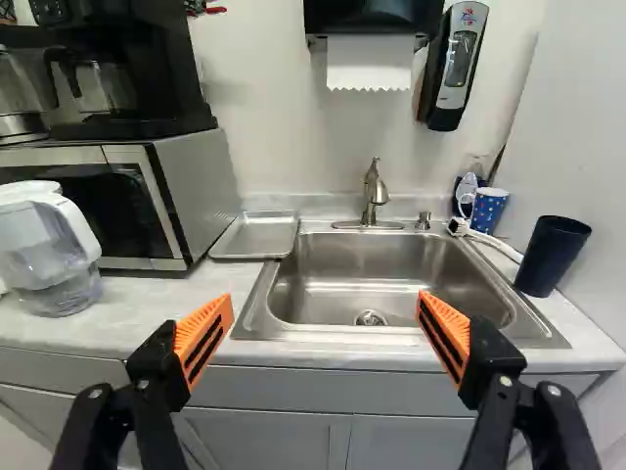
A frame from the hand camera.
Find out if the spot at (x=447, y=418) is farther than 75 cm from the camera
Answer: no
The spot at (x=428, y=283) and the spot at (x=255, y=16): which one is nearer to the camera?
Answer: the spot at (x=255, y=16)
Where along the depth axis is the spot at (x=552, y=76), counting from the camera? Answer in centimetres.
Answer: 55.8 cm
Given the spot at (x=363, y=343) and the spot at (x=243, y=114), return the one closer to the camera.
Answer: the spot at (x=363, y=343)
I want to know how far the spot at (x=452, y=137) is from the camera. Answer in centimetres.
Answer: 78.4 cm
